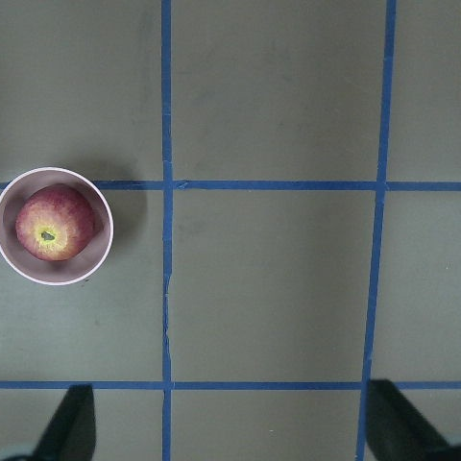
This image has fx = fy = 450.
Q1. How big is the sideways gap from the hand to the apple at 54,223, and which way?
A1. Should be 15.3 cm to the left.

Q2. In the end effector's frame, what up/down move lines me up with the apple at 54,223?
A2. It's 3.7 cm up.

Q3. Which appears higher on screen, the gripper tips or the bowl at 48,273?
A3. In the camera image, the bowl at 48,273 appears higher than the gripper tips.

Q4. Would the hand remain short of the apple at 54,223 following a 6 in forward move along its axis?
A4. yes

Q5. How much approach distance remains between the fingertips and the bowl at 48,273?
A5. The bowl at 48,273 is 31.3 cm ahead.

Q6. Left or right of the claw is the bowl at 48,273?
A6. left

